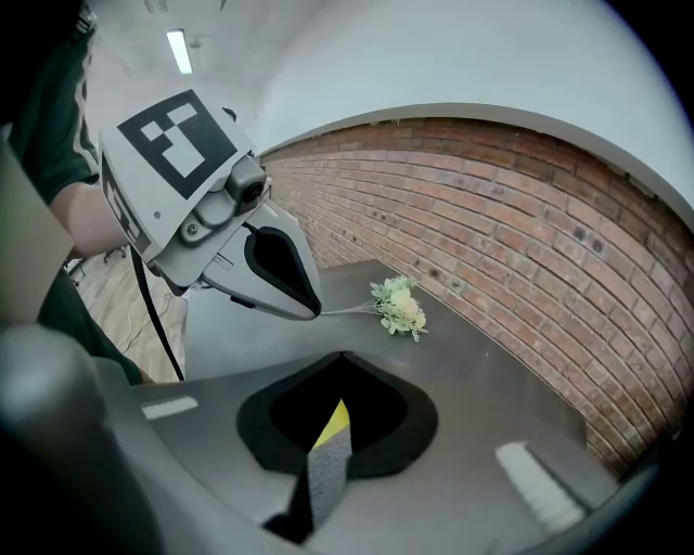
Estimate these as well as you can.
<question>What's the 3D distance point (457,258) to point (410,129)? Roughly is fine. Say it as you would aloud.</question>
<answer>fifty-seven centimetres</answer>
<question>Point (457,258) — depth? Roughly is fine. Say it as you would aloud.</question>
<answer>fifty-three centimetres</answer>
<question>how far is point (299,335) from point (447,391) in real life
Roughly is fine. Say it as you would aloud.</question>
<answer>thirty-seven centimetres</answer>
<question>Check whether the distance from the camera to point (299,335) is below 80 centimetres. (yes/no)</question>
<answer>yes</answer>
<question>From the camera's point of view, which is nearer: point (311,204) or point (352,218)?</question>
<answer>point (352,218)</answer>
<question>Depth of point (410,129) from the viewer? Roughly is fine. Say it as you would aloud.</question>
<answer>fifty-four centimetres</answer>
